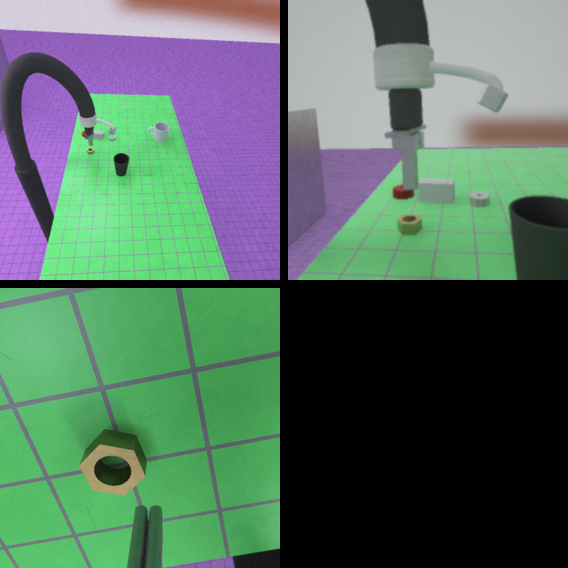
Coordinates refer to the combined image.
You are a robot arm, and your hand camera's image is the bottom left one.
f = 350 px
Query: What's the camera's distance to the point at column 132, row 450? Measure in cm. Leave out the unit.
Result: 19.0
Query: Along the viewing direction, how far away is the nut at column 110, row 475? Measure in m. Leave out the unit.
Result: 0.210
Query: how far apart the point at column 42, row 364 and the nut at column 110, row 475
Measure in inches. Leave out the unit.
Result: 2.9
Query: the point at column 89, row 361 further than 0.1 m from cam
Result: Yes.
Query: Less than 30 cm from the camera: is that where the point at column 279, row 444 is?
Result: Yes.
